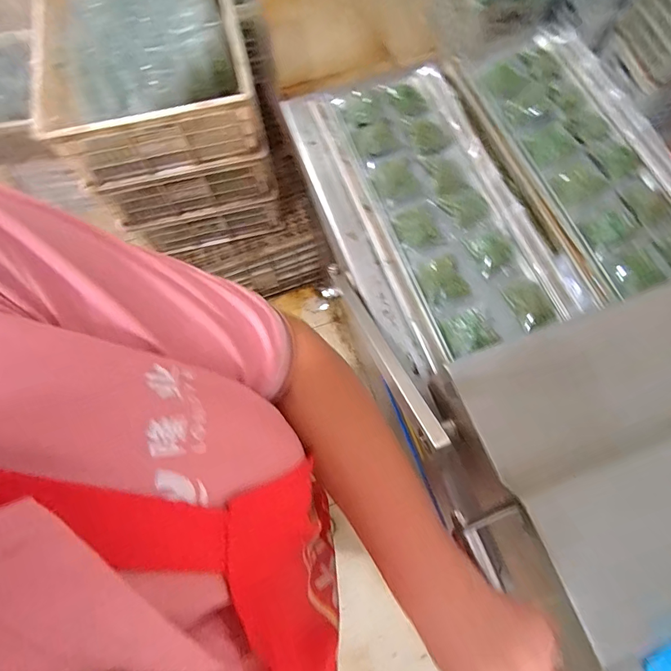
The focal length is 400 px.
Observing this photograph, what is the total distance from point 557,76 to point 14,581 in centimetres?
102.0

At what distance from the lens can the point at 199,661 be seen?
0.16 m

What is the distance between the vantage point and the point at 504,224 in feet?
2.21

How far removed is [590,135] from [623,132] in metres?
0.06

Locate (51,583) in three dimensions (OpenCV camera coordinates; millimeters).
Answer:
(-89, 78, 125)

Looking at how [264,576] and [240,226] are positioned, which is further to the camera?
[240,226]

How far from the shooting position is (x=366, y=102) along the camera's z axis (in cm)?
73.3

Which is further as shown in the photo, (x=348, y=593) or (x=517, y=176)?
(x=348, y=593)

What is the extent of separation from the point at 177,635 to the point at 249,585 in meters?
0.05

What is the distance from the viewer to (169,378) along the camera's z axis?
0.589ft

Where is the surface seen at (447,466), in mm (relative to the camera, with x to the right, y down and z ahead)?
(125, 147, 443)

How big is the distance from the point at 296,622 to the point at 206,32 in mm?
1183

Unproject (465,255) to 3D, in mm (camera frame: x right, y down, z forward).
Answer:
(210, -129, 641)

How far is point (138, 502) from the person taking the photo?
0.16 m

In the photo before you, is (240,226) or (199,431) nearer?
(199,431)

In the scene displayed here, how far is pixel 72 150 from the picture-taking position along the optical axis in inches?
33.28

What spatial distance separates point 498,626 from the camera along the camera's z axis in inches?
10.38

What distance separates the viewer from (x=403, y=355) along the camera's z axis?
2.106 feet

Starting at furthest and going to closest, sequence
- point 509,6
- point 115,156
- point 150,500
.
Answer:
point 509,6 > point 115,156 > point 150,500

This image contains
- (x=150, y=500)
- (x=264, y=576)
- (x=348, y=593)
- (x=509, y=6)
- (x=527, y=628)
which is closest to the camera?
(x=150, y=500)

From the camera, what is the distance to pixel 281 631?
208 mm

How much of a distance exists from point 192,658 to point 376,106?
2.680 feet

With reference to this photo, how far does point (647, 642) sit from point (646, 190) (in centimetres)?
68.2
